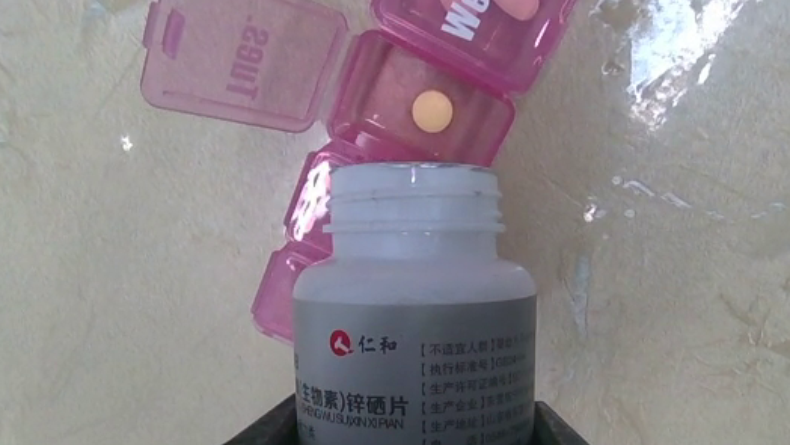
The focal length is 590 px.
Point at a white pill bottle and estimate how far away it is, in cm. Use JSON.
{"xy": [415, 328], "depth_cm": 10.1}
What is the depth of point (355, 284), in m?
0.102
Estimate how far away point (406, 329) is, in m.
0.100
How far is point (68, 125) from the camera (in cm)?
16.4
